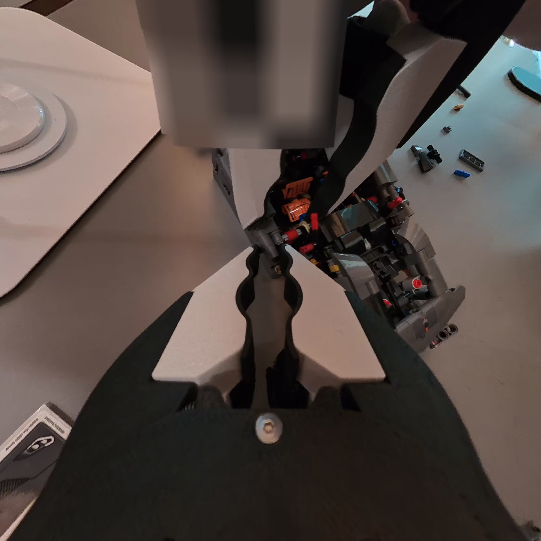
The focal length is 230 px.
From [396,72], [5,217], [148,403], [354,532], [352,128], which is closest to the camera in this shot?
[354,532]

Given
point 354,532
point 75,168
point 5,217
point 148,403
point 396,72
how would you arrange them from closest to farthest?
1. point 354,532
2. point 148,403
3. point 396,72
4. point 5,217
5. point 75,168

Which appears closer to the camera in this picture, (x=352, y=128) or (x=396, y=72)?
(x=396, y=72)

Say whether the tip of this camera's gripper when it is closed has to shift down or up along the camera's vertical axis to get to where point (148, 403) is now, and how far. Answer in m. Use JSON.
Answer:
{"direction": "down", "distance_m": 0.049}

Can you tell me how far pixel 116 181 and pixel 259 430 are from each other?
0.624ft

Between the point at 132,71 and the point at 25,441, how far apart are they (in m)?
0.273

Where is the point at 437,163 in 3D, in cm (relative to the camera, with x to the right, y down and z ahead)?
(19.2, -12.3, 26.2)

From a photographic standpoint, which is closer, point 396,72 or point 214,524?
point 214,524

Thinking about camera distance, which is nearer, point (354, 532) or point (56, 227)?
point (354, 532)

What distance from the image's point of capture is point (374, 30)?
0.086 meters

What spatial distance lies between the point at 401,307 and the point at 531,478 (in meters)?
0.164

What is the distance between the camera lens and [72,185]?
0.512 ft

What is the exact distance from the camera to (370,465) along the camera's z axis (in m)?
0.044

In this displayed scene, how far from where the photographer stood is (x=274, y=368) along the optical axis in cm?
15.0

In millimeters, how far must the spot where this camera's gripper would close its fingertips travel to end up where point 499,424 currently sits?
222

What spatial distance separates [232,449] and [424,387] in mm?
51

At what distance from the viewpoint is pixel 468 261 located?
22.3 cm

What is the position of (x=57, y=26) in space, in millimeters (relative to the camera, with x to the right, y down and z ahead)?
(-184, -211, 196)

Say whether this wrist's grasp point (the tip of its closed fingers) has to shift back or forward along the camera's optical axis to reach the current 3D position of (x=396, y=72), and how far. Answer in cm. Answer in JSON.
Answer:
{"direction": "back", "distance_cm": 7.3}

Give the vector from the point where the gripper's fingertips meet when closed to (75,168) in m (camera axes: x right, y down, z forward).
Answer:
(-0.138, -0.056, 0.009)

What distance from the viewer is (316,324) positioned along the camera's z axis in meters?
0.079

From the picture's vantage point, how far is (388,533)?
0.037m

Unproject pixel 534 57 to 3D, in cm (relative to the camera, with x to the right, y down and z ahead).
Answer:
(50.6, -40.9, 43.5)

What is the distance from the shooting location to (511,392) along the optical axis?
186 mm

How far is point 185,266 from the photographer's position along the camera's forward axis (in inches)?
6.28

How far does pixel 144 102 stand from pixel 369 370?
0.252m

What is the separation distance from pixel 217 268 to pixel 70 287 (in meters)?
0.088
